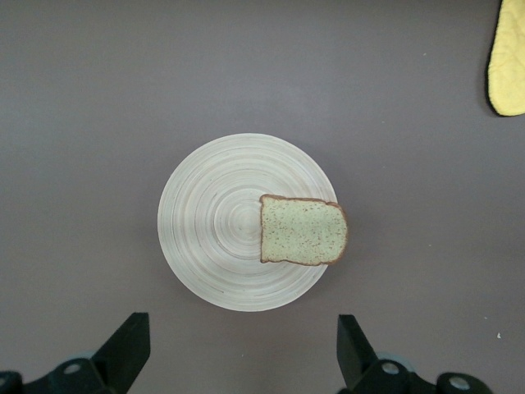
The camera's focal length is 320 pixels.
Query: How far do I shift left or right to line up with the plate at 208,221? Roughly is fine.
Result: Left 0.09 meters.
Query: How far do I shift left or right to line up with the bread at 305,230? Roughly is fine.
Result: Right 0.08 meters.
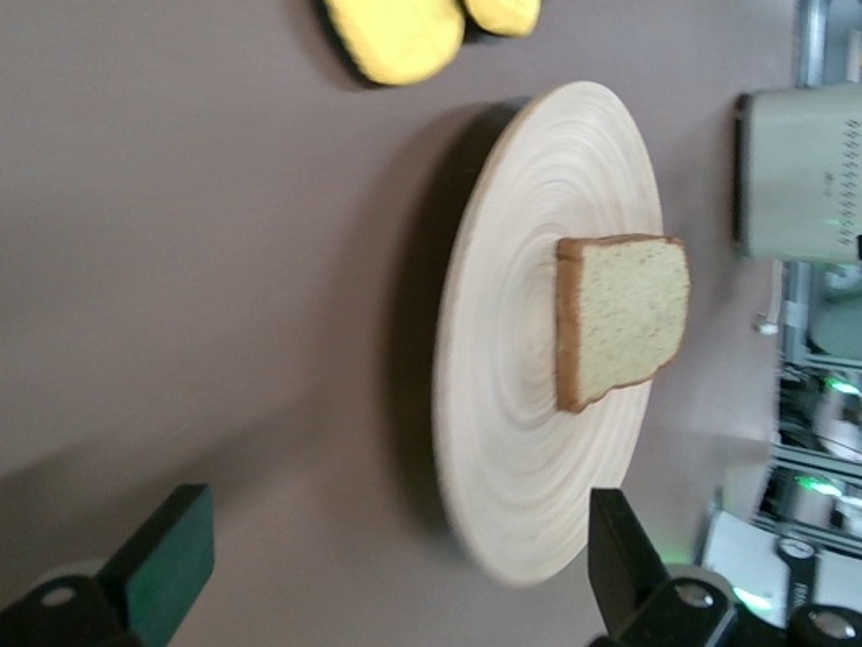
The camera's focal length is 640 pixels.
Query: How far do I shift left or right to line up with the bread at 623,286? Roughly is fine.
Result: Right 0.13 meters.
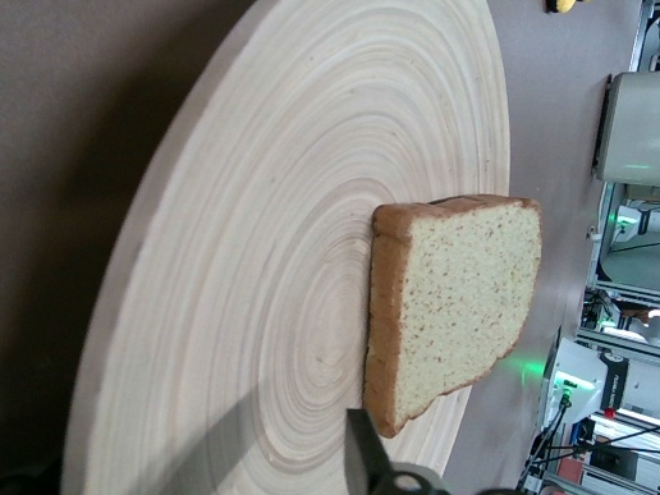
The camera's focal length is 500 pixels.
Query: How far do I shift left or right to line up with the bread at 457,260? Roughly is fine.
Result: Right 0.11 meters.
